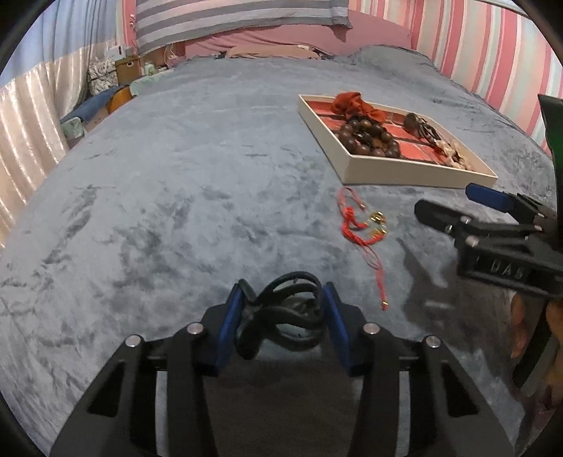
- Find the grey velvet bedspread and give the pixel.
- x=175, y=210
